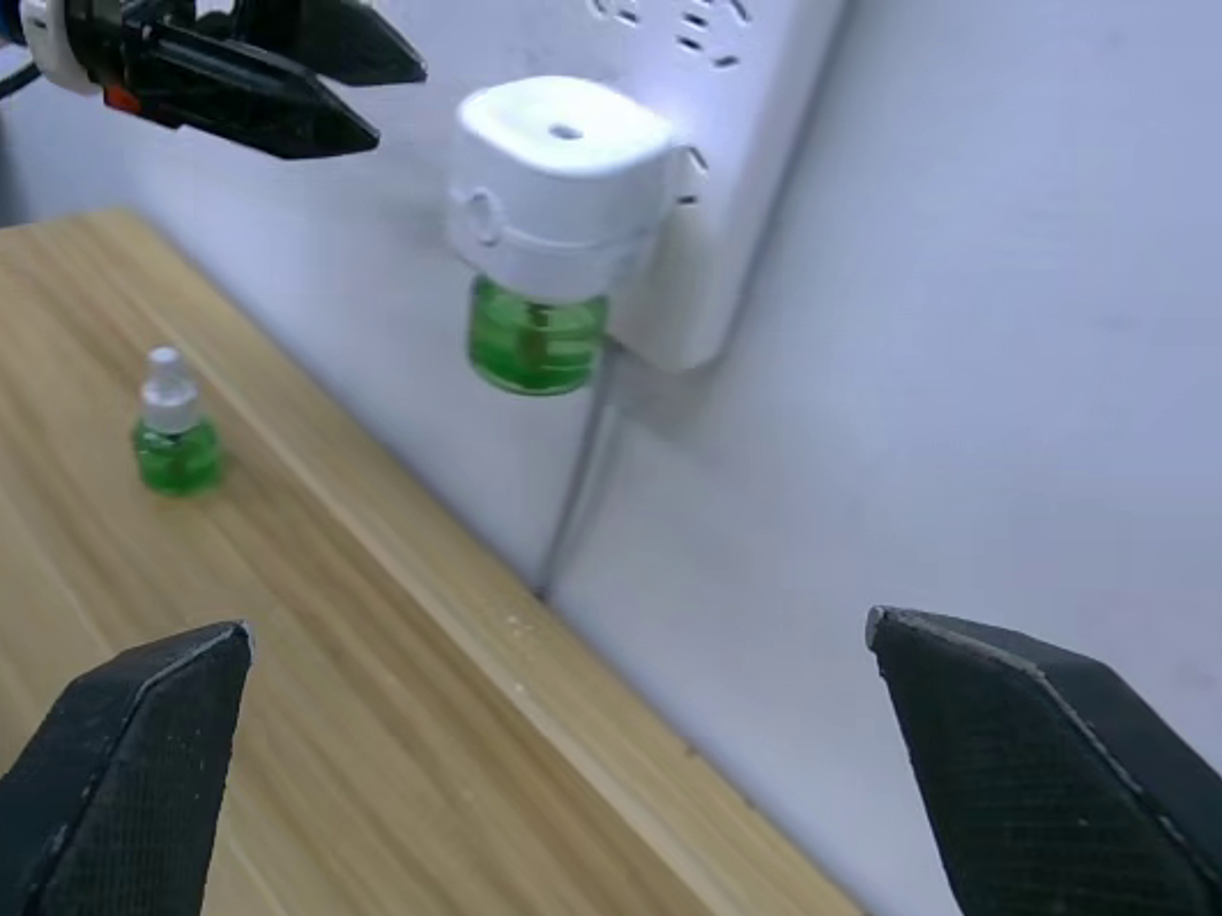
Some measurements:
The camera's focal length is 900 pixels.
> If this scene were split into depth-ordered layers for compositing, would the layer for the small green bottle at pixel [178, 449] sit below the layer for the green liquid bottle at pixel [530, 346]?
yes
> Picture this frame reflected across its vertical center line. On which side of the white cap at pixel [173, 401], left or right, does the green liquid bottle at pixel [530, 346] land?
left
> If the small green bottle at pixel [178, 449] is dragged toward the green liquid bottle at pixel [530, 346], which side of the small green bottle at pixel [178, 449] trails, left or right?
left
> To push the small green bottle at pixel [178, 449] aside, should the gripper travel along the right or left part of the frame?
left
